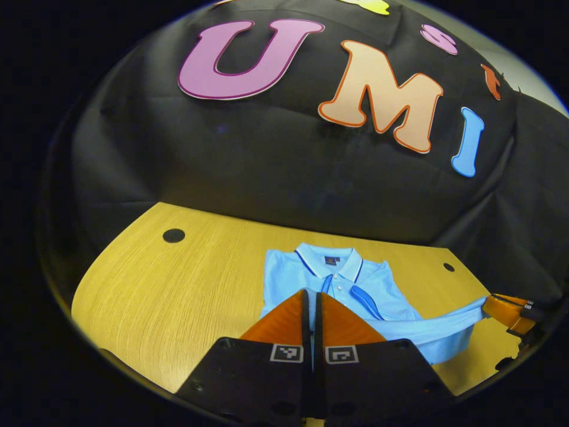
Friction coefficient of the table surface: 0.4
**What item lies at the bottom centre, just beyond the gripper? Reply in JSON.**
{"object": "polo shirt"}

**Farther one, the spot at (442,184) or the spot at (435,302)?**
spot at (442,184)

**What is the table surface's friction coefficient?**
0.4

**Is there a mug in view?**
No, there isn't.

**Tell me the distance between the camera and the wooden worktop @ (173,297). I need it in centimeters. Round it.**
24

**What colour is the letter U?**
Purple with a darker edge.

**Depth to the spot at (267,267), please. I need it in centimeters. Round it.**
36

